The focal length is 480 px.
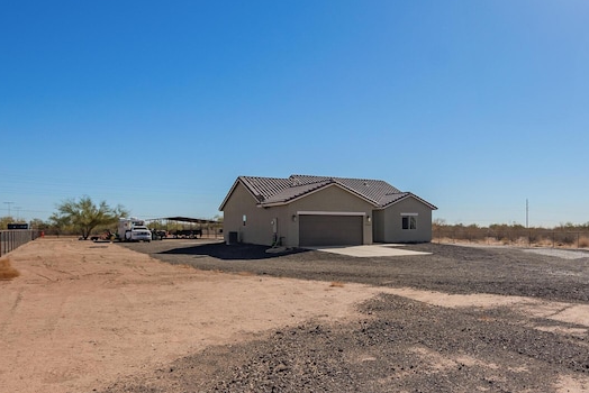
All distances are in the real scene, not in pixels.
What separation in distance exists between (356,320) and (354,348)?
6.46 ft

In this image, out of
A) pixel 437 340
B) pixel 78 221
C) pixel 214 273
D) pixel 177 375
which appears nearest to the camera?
pixel 177 375

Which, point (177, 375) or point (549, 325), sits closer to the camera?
point (177, 375)

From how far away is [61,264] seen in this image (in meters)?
21.2

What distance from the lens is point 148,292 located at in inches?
482

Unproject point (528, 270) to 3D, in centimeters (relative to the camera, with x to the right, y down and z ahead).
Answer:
(870, 274, 1734)

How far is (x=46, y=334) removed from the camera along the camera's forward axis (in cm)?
766

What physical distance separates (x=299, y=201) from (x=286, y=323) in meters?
19.3

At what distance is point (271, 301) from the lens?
10.8 meters

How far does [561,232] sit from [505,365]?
35.8 meters

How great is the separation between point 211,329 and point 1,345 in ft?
9.78

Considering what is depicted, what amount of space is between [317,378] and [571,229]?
163ft

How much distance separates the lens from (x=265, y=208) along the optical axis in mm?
30468

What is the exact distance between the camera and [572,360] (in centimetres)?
598

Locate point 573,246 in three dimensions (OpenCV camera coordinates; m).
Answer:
(20.11, 3.62, 33.53)

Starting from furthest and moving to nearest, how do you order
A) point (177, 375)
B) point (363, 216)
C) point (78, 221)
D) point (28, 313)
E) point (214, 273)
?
1. point (78, 221)
2. point (363, 216)
3. point (214, 273)
4. point (28, 313)
5. point (177, 375)

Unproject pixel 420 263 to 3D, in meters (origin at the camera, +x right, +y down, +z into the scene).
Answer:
(5.34, 2.83, 19.89)

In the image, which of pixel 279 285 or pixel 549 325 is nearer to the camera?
pixel 549 325

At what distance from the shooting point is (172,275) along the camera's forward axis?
16.1 meters

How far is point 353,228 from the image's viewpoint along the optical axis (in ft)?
97.1

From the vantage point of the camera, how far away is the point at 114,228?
211 feet

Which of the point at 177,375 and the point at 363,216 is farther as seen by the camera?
the point at 363,216

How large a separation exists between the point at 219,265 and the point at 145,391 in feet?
49.2
